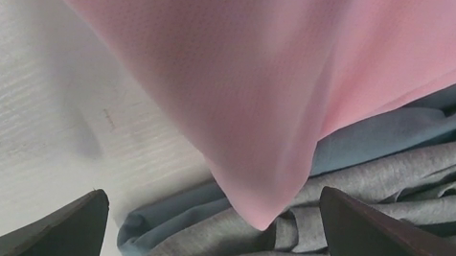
1. teleop check: sideways distance from claw to the pink cloth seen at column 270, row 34?
right by 1.9 cm
2. Along the direction of approach, how far does the pink cloth lie ahead of the tips?
about 2.3 cm
